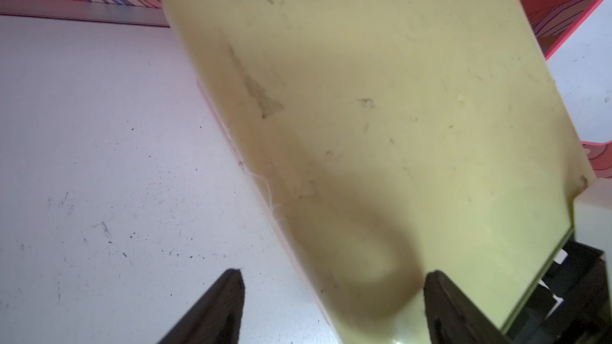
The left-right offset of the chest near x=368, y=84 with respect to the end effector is 1 cm to the right.
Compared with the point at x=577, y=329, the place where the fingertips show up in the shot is higher.
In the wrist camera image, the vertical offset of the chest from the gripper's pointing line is 6 cm up.
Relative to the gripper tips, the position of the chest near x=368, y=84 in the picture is higher.
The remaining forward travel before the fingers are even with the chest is 4 cm.
